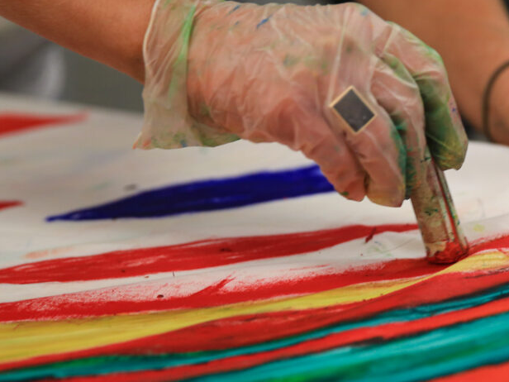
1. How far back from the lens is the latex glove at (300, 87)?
52.0 cm
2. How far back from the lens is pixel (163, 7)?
55.2 cm
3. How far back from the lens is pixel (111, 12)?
55.7 cm
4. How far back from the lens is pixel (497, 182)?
66.1 cm
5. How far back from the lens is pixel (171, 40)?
54.5 cm
